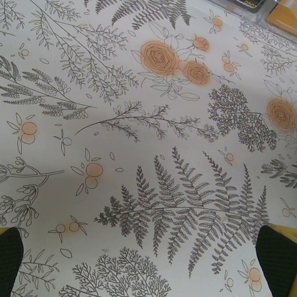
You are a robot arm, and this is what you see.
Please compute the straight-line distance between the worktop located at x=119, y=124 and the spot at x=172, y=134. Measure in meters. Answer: 0.048 meters.
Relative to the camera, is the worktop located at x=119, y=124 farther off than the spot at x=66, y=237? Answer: Yes.
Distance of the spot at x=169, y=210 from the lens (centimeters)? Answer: 19.5 centimeters.
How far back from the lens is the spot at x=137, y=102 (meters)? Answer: 0.215 meters.
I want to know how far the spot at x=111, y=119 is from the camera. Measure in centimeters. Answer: 20.2 centimeters.
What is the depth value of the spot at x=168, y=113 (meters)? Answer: 0.222 meters.
